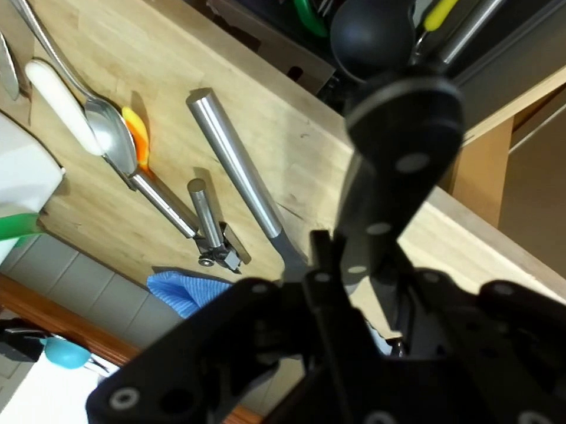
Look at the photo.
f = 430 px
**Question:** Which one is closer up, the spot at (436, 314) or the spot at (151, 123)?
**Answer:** the spot at (436, 314)

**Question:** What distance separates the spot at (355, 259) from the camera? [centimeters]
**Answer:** 14.6 cm

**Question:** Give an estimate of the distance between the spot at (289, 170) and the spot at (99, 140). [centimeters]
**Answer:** 19.7 cm

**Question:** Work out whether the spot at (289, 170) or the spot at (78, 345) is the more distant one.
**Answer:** the spot at (78, 345)

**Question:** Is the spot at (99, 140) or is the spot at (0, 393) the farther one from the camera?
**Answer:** the spot at (0, 393)

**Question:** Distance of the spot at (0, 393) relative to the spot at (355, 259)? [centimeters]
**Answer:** 477.4 cm

